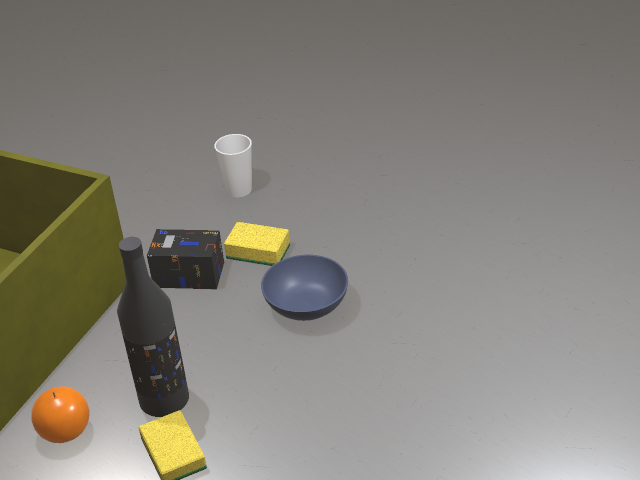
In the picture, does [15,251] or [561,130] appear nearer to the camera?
[15,251]

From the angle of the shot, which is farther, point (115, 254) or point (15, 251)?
point (15, 251)

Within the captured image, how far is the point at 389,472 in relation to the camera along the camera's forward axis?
1502mm

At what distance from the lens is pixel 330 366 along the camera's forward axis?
1.670 meters

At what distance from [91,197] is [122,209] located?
332 mm

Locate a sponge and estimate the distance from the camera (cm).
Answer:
[172,447], 152.6 cm

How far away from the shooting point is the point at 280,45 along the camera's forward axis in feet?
8.144

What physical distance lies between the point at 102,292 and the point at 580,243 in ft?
2.670

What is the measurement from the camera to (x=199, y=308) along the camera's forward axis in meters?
1.793

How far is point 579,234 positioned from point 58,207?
892mm

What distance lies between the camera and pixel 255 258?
186.7 cm

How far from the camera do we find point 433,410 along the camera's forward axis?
5.204 ft

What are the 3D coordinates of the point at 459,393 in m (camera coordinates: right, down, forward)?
(0.207, 0.228, 1.609)

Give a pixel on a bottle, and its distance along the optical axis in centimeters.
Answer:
(150, 337), 150.9 centimeters

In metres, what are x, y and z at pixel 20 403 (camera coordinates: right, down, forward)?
(-0.453, 0.247, 1.639)

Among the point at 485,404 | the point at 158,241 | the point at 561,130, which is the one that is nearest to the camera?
the point at 485,404

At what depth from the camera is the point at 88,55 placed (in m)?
2.502

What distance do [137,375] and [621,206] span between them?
921 mm

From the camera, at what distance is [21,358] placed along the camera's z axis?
161.6 centimetres
